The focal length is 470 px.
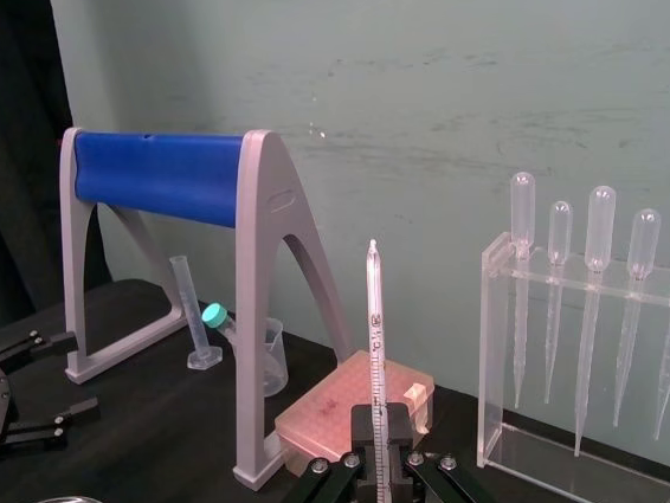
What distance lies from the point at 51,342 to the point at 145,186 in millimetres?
154

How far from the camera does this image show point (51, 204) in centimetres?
83.6

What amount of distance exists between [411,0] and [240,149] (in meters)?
0.409

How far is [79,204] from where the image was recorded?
1.675ft

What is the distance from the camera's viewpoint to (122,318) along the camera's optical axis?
0.685 metres

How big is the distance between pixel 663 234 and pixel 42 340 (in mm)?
641

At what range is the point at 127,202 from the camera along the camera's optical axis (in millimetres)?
451

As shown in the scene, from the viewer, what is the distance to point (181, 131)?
103.4cm

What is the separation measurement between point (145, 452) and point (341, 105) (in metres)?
0.552

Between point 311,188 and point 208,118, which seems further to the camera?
point 208,118

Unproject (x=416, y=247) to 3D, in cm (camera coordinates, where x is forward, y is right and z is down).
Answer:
(75.0, 13.1, -0.6)

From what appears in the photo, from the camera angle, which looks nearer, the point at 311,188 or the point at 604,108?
the point at 604,108

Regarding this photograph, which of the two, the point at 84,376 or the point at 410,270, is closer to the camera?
the point at 84,376

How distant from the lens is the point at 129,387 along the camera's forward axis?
0.532m

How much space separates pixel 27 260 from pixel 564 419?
91.8 centimetres

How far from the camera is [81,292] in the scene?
52.6cm

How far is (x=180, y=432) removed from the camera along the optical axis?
0.458m

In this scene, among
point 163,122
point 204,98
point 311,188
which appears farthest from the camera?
point 163,122

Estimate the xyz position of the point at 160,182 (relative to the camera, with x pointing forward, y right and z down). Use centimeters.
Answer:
(41.3, -15.3, -6.0)

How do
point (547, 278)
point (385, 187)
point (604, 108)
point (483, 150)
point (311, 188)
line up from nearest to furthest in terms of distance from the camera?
point (547, 278) < point (604, 108) < point (483, 150) < point (385, 187) < point (311, 188)

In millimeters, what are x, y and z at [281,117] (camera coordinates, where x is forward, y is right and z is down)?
(833, -95, -239)

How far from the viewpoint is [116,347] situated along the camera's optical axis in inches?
22.89

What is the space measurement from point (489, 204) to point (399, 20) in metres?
0.280
